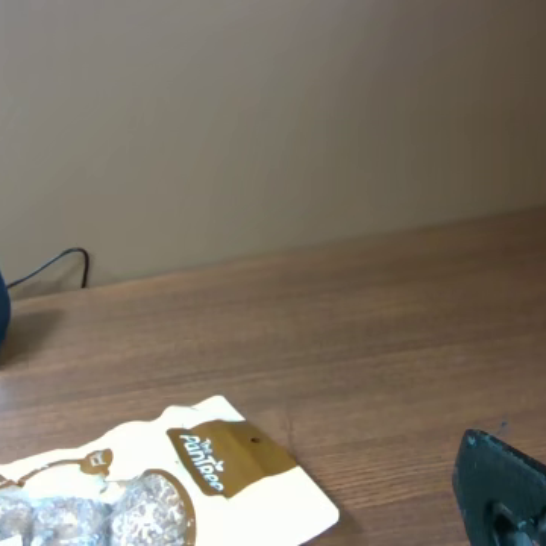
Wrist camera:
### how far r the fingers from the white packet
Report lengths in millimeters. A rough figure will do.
217

